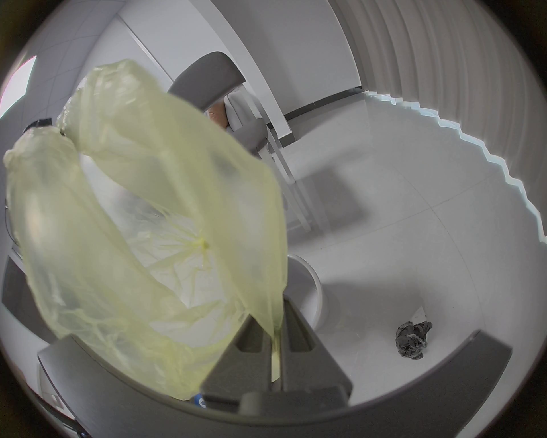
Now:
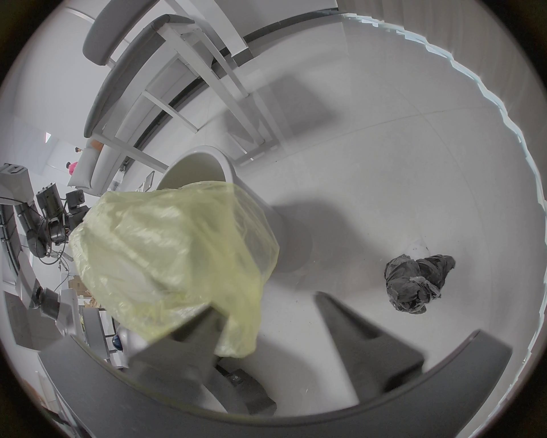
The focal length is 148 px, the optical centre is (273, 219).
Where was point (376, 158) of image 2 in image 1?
[394, 251]
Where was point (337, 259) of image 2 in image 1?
[363, 324]
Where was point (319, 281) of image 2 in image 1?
[350, 340]
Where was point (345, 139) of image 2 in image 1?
[372, 235]
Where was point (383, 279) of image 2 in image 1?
[394, 337]
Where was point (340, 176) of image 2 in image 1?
[368, 265]
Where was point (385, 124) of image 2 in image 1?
[402, 222]
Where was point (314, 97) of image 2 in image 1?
[349, 195]
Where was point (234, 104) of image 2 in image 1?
[297, 208]
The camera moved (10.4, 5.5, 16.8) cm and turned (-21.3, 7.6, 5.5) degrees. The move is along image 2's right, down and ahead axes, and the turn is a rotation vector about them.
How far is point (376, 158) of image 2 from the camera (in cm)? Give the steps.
Same point in image 1: (394, 251)
Lens distortion: too large to triangulate
Estimated depth ≈ 30.3 cm
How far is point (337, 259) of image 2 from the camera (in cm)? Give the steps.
Same point in image 1: (363, 324)
Lens distortion: too large to triangulate
Estimated depth ≈ 30.0 cm
